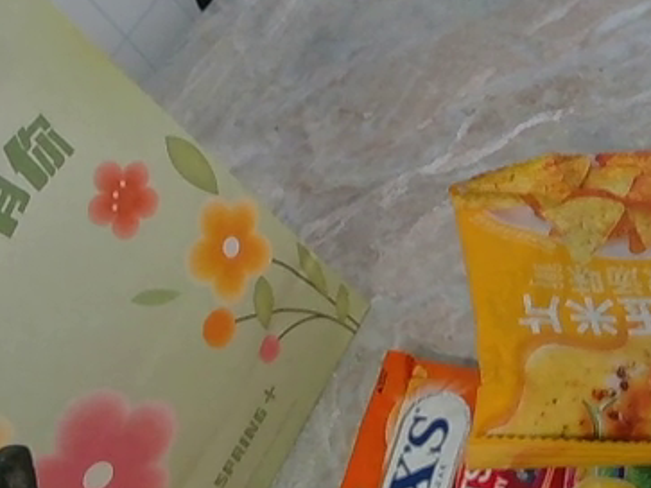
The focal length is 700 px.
Depth to pixel (558, 250), please. Roughly is fine. Tell me briefly. -> The camera is 259 mm from pixel (558, 250).
At what distance from the camera does pixel (259, 36) appear? Roughly is fine. Tell me briefly. -> Roughly 649 mm.
farther from camera: pixel (343, 359) than pixel (624, 327)? (Y/N) -> Y
